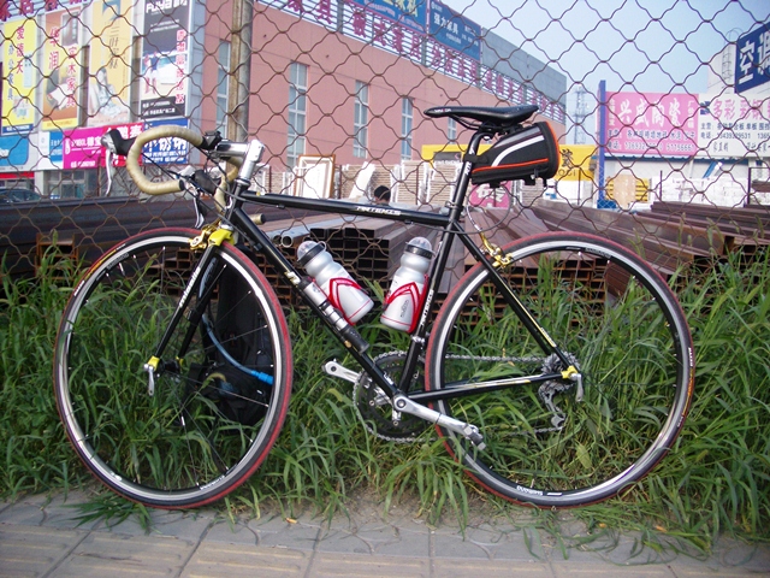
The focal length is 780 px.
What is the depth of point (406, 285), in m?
1.832
